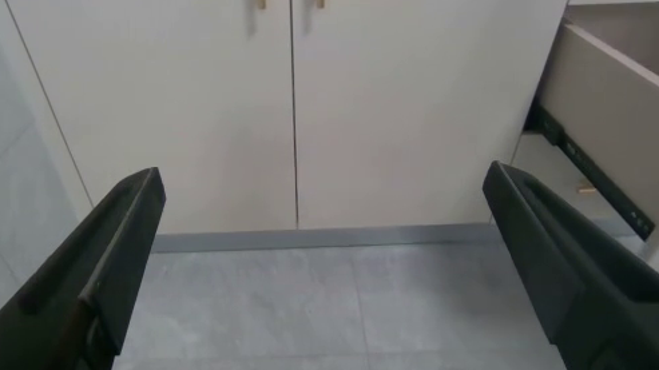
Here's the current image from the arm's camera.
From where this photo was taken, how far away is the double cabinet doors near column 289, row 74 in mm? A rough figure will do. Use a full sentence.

The distance between the camera and the double cabinet doors near column 289, row 74 comes out to 650mm.

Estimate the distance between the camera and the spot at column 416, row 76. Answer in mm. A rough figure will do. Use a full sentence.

Seen from the camera, the spot at column 416, row 76 lies at a depth of 671mm.

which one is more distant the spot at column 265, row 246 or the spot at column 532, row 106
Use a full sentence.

Given the spot at column 265, row 246 and the spot at column 532, row 106, the farther one from the lens is the spot at column 265, row 246.

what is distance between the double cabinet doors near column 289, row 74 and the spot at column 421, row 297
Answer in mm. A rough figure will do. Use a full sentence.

A straight line from the double cabinet doors near column 289, row 74 to the spot at column 421, row 297 would be 505mm long.

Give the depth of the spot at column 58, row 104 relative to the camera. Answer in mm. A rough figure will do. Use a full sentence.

The spot at column 58, row 104 is at a depth of 638mm.

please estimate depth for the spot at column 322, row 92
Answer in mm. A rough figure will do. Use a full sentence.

The range from the camera to the spot at column 322, row 92 is 674mm.

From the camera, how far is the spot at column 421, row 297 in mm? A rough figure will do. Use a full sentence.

From the lens, the spot at column 421, row 297 is about 865mm away.

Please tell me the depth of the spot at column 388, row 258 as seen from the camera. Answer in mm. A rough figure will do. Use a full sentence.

From the look of it, the spot at column 388, row 258 is 944mm from the camera.

